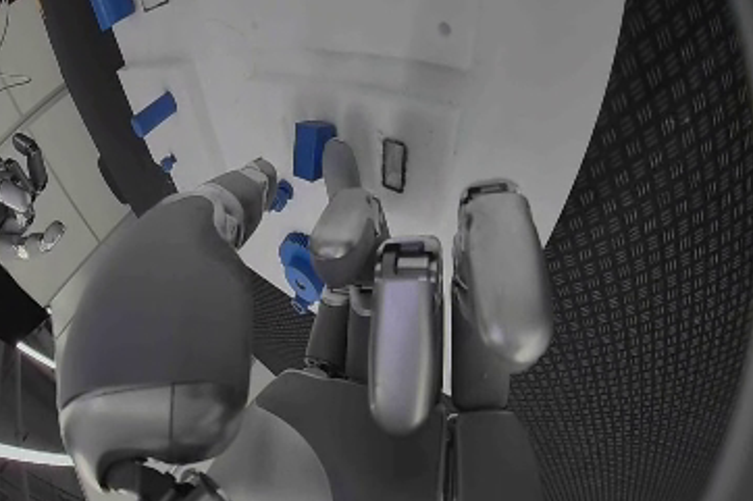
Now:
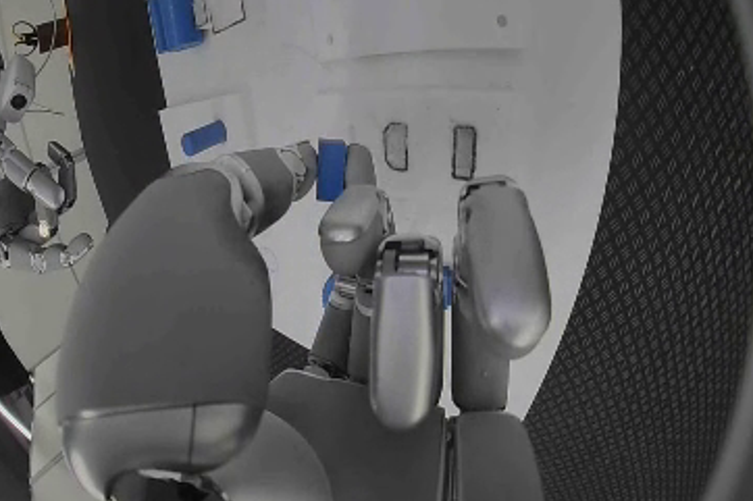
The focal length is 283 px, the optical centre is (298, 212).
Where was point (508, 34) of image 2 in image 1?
[453, 44]
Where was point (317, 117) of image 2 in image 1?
[251, 102]
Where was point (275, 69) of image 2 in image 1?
[210, 45]
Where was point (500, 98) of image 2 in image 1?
[441, 114]
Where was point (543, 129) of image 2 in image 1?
[491, 155]
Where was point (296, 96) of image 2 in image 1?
[232, 75]
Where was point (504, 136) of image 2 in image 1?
[443, 154]
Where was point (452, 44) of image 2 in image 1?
[383, 48]
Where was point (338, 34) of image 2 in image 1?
[260, 20]
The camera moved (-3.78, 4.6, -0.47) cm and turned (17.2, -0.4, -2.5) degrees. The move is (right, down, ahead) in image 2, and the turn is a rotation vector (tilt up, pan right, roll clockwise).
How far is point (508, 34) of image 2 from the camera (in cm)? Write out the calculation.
Same point in image 1: (453, 44)
Lens distortion: too large to triangulate
Depth by eye ≈ 9.6 cm
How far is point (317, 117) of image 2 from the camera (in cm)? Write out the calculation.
Same point in image 1: (251, 102)
Lens distortion: too large to triangulate
Depth by eye ≈ 18.0 cm
